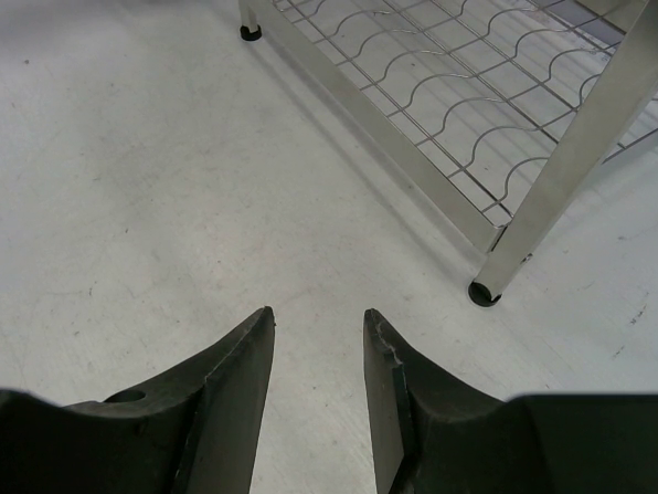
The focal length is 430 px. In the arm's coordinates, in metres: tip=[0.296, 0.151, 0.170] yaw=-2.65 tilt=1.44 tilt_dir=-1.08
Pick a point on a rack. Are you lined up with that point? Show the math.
Rack: pixel (471, 91)
Where the gripper would land if it went straight down: (321, 421)
Error right in the picture ≈ 0.144 m
Error up in the picture ≈ 0.316 m
Picture right, in the arm's axes = (cos(yaw), sin(yaw)) = (cos(-2.65), sin(-2.65)) = (-0.882, -0.472)
Picture up, in the arm's axes = (-sin(yaw), cos(yaw)) = (0.472, -0.882)
Move = error right · picture right + error up · picture up = 0.144 · (-0.882, -0.472) + 0.316 · (0.472, -0.882) = (0.022, -0.347) m
New position = tip + move = (0.296, 0.151) + (0.022, -0.347) = (0.318, -0.196) m
Distance to move = √(0.022² + (-0.347)²) = 0.348 m
Lined up (within 0.02 m)? 0.348 ≥ 0.02, so no
